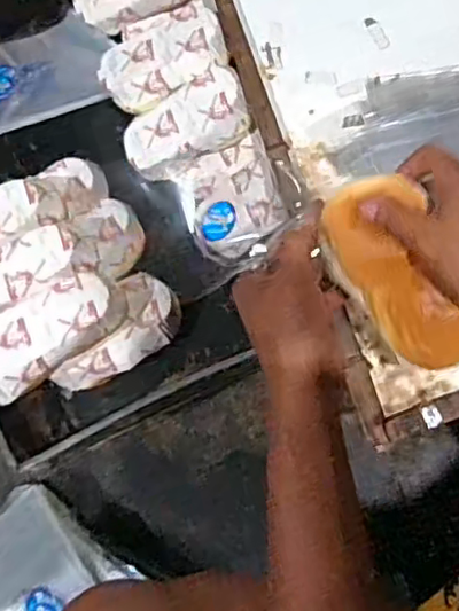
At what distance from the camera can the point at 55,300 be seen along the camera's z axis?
26.30 inches

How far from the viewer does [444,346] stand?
47.5 cm

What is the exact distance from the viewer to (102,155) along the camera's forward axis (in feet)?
2.733

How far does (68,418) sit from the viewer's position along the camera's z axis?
0.743m

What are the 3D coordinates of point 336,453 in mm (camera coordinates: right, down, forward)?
(68, 88, 445)

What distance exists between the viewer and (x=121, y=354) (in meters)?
0.711

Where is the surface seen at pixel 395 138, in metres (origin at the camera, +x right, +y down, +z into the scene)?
(0.155, -0.157, 0.622)

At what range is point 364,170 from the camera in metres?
0.618

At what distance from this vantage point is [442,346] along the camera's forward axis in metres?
0.475

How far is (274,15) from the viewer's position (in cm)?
66.4

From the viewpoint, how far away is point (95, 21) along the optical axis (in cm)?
78.6

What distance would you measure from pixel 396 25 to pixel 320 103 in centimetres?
11.6

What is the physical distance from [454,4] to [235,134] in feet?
0.844

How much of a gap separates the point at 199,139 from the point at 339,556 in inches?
16.29

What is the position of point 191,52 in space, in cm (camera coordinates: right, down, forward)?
(-4.0, -26.0, 69.2)

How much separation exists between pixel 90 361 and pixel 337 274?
0.303 metres
